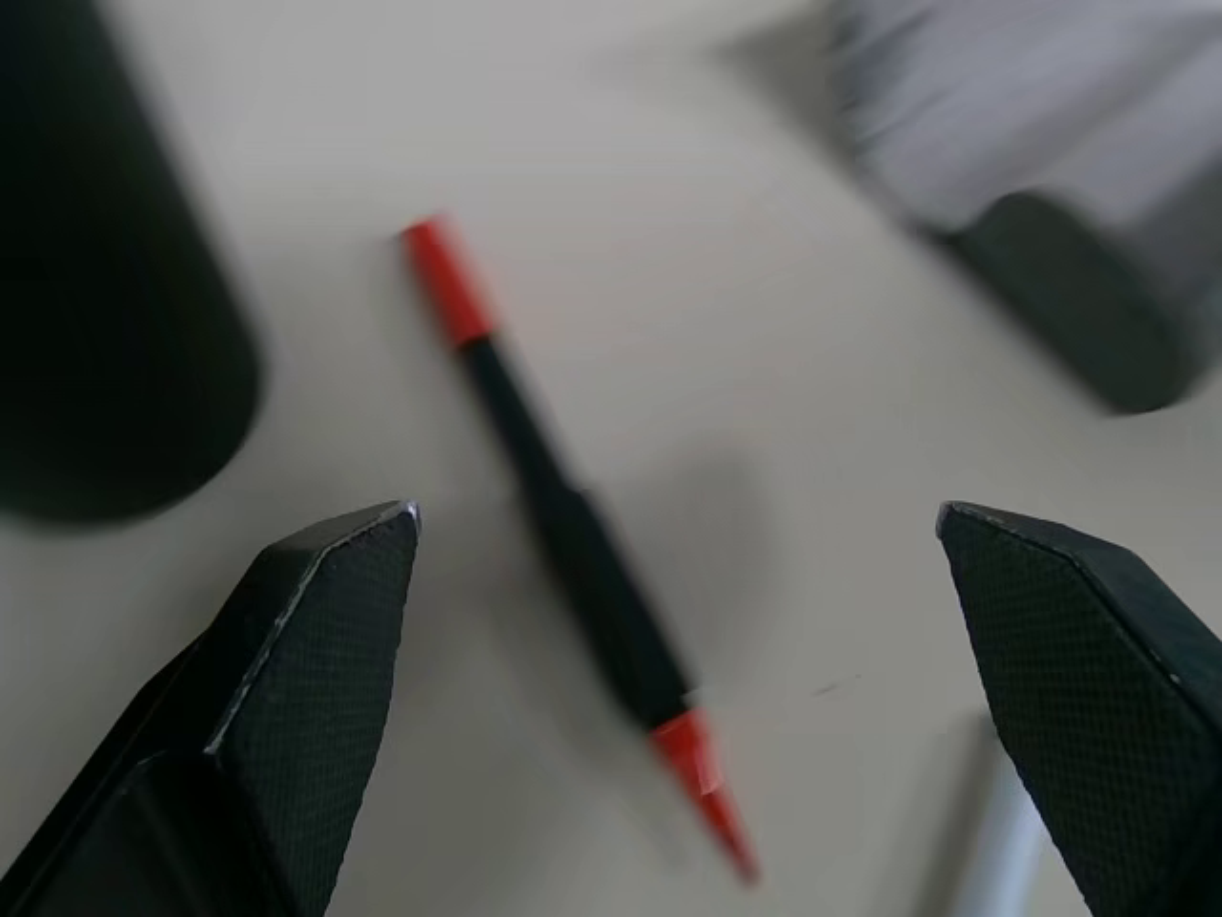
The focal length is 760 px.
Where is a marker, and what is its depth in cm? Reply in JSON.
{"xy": [642, 673], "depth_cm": 12.3}
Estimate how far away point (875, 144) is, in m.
0.188
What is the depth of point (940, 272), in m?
0.176
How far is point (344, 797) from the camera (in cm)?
7.5
